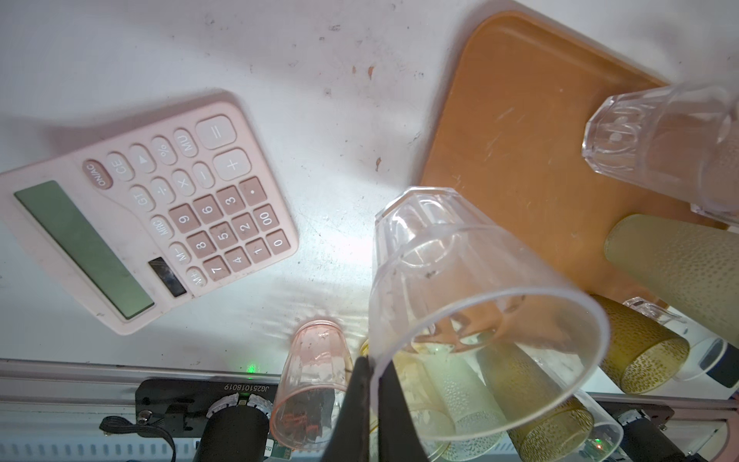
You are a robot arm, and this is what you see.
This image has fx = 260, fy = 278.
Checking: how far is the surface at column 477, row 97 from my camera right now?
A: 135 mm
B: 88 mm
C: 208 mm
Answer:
C
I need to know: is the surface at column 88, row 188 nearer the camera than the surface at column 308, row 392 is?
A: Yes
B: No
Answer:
A
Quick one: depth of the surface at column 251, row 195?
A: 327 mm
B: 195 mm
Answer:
B
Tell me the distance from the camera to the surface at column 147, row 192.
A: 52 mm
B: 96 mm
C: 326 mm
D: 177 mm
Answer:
D
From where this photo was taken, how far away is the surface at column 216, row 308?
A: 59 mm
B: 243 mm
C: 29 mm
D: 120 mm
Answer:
B
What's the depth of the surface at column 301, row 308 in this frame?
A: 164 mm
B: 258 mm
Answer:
B
